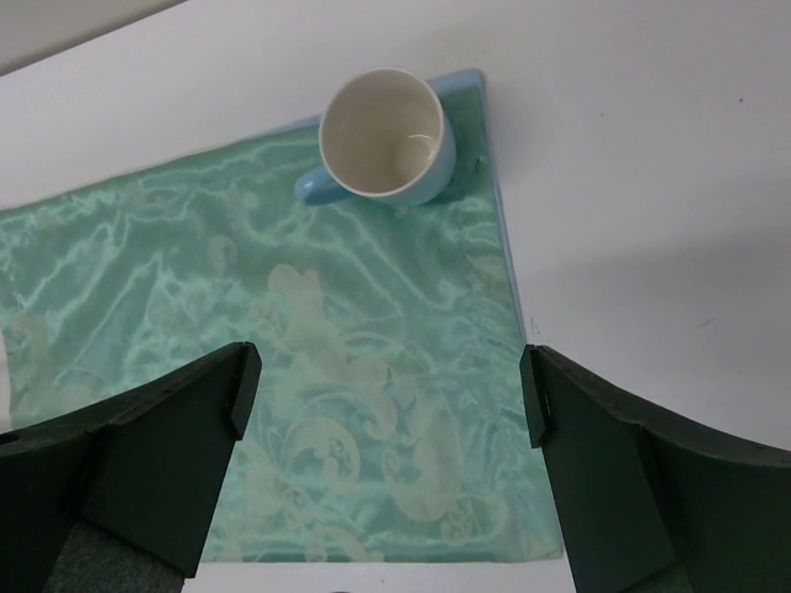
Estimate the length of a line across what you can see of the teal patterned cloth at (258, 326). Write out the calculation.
Physical size ≈ 37.8 cm
Edges: (227, 147), (300, 559)
Size in pixels = √((300 - 227)² + (559 - 147)²) = 418 px
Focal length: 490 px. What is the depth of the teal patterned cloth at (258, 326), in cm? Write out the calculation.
Depth = focal length × physical size / size in pixels = 490 × 37.8 / 418 = 44.3 cm
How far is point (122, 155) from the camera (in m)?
0.476
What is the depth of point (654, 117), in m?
0.355
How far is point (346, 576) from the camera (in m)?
0.429
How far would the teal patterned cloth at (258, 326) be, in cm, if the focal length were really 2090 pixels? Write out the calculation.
Depth = focal length × physical size / size in pixels = 2090 × 37.8 / 418 = 189.0 cm
